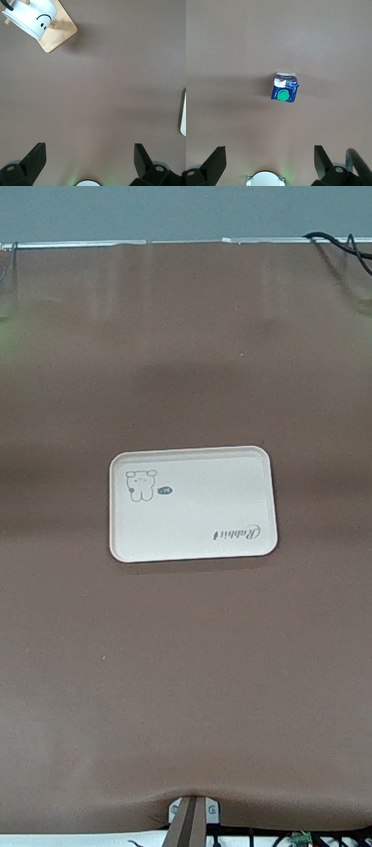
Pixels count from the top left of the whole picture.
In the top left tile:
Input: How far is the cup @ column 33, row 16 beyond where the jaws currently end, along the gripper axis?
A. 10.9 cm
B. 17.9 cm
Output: B. 17.9 cm
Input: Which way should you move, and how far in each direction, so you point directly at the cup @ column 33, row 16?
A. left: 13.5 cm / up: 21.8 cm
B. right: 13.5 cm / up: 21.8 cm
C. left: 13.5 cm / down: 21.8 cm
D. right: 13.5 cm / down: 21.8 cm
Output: A. left: 13.5 cm / up: 21.8 cm
